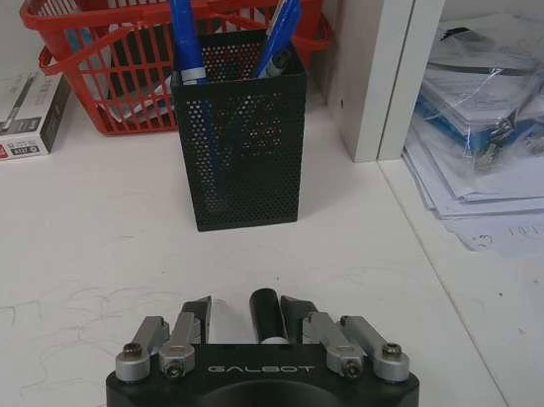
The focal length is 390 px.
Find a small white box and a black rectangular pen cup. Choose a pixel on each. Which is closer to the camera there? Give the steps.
Small white box: pixel (21, 129), depth: about 35.2 cm
Black rectangular pen cup: pixel (240, 124), depth: about 21.8 cm
Comparison: 21.8 < 35.2
Closer: black rectangular pen cup
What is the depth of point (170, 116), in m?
0.353
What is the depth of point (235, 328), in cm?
22.3
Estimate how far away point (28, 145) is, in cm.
35.2
